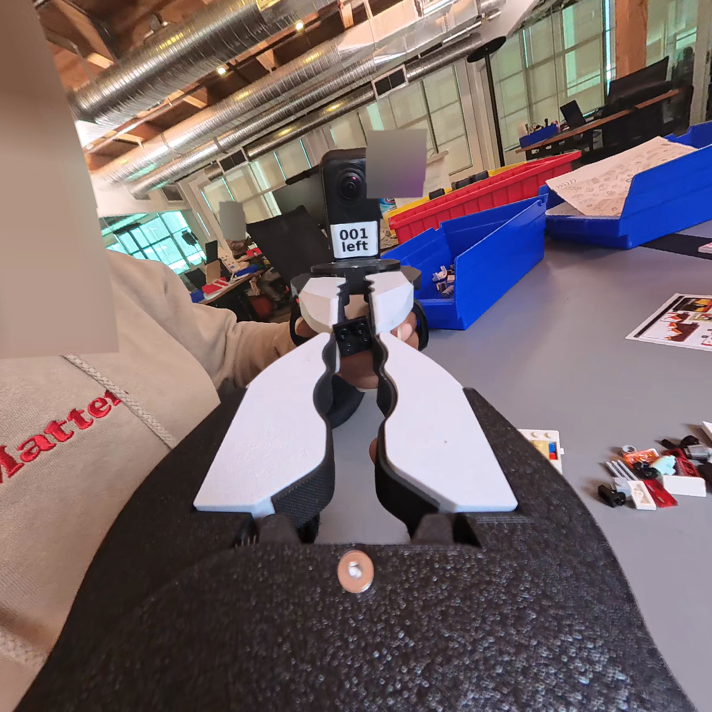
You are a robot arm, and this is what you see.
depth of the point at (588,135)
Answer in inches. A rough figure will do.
The point at (588,135) sits about 110 inches away.
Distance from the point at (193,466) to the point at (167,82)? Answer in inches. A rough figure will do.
roughly 170 inches
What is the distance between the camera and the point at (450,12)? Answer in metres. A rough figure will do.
Its depth is about 4.53 metres.
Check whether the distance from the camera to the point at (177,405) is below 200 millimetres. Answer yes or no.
no
